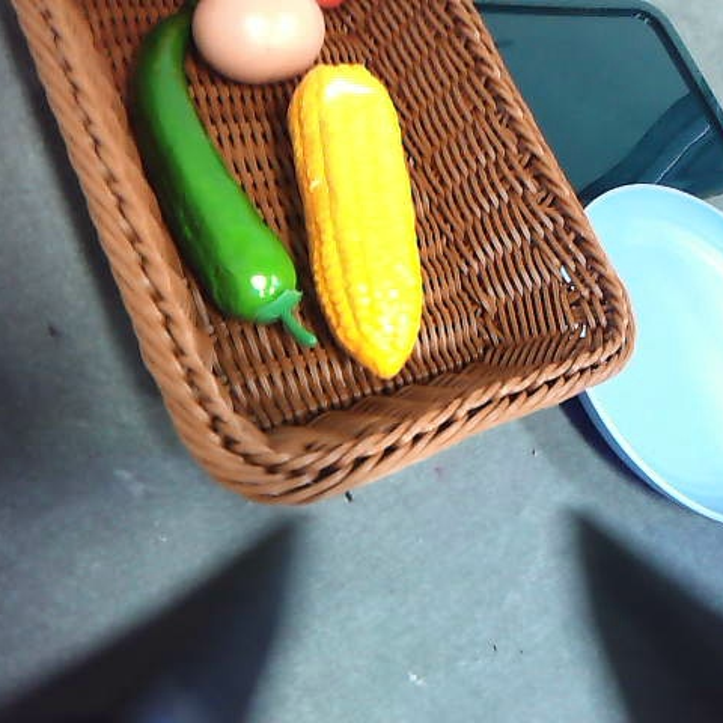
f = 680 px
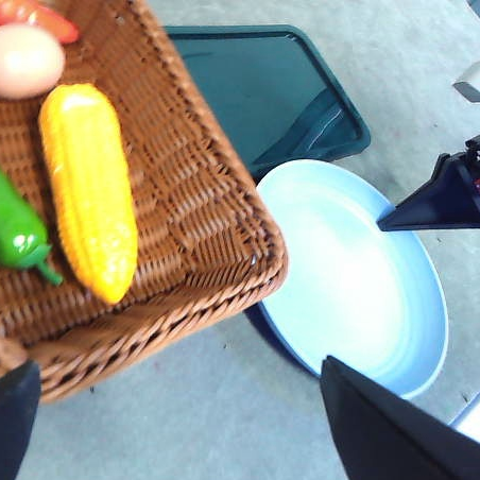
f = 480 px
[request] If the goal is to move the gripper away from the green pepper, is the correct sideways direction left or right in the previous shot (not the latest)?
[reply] right
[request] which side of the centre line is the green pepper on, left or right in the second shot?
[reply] left
